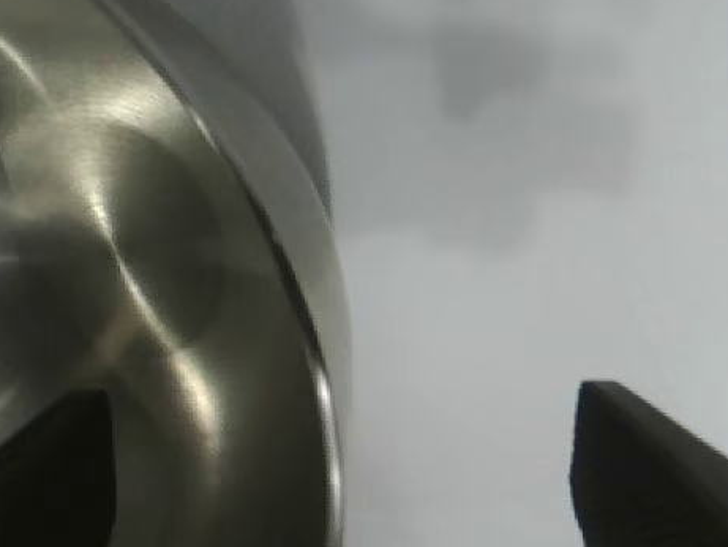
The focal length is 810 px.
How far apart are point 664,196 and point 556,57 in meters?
0.035

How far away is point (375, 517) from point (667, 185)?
10.9 centimetres

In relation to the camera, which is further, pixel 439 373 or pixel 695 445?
pixel 439 373

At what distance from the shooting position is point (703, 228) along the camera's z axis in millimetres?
164

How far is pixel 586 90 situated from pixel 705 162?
0.086 feet

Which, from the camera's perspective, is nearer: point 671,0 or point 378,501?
point 671,0

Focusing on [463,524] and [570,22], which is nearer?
[570,22]

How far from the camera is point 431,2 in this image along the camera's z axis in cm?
16.8

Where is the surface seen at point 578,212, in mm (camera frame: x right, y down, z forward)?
(45, -13, 171)

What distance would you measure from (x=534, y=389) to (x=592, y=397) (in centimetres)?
7.1

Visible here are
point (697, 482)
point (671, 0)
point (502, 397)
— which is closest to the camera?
point (697, 482)

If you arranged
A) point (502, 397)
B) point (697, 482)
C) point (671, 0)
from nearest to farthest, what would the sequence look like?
1. point (697, 482)
2. point (671, 0)
3. point (502, 397)

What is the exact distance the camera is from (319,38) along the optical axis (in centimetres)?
17.8

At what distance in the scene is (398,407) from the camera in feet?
0.653

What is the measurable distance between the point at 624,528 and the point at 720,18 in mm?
97

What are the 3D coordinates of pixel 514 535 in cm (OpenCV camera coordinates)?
(3.6, 6.2, 19.9)

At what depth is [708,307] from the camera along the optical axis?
16.8 centimetres

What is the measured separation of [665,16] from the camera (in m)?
0.155

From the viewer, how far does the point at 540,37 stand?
0.163 m

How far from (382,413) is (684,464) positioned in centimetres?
11.1

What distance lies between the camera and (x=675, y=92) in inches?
6.24

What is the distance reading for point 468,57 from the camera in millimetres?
169

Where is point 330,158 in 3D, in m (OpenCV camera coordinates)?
(-0.008, -0.026, 0.186)
